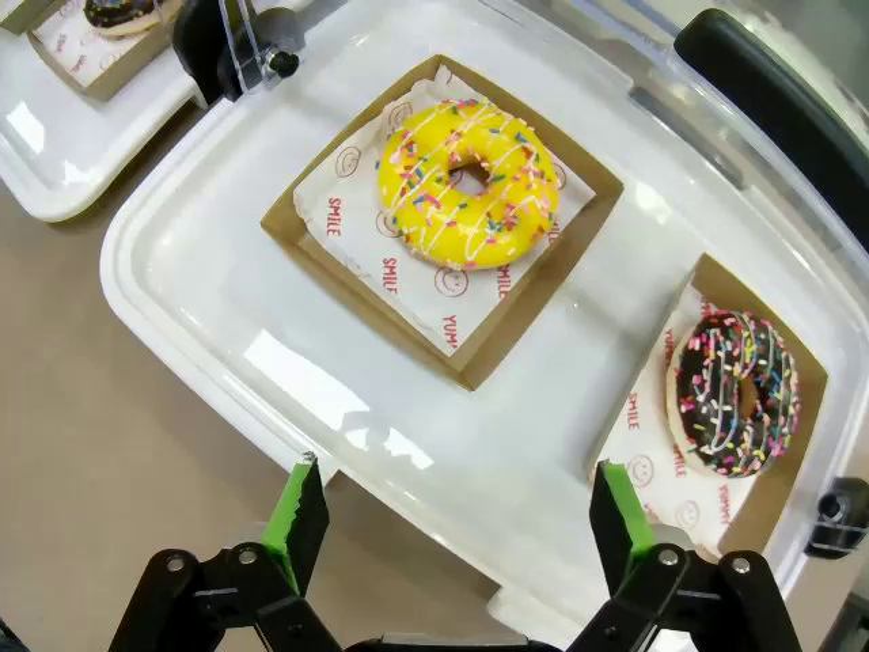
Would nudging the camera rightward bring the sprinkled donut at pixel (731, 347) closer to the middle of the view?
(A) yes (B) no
(A) yes
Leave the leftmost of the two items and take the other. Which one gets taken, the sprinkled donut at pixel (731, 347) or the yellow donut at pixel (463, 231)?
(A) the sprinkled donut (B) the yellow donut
(A) the sprinkled donut
